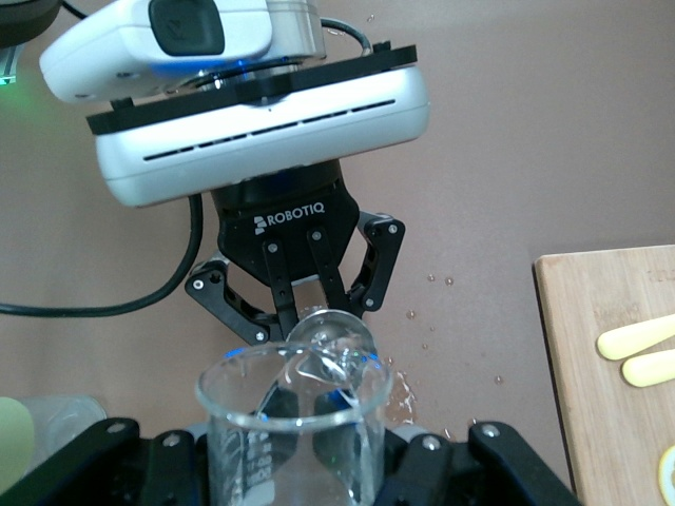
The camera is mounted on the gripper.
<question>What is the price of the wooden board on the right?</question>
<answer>The photo cannot show its price.</answer>
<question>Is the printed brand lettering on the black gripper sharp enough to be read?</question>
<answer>Yes, it is clearly legible.</answer>
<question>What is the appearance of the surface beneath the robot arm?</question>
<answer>It is a plain, brownish surface with scattered droplets of liquid on it.</answer>
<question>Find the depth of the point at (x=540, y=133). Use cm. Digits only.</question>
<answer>41.1</answer>
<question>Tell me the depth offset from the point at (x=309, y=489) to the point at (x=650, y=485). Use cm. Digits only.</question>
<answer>20.1</answer>
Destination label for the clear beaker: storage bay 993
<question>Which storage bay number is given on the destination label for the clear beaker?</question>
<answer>The label gives storage bay 993.</answer>
